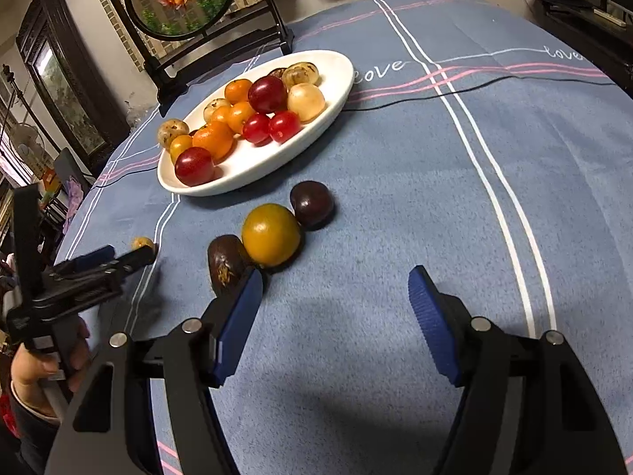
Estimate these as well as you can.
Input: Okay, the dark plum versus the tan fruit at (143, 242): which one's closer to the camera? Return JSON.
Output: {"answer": "dark plum"}
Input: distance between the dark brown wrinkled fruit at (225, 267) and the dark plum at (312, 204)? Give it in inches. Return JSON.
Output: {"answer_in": 2.7}
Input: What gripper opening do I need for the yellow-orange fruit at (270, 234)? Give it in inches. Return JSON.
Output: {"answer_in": 1.4}
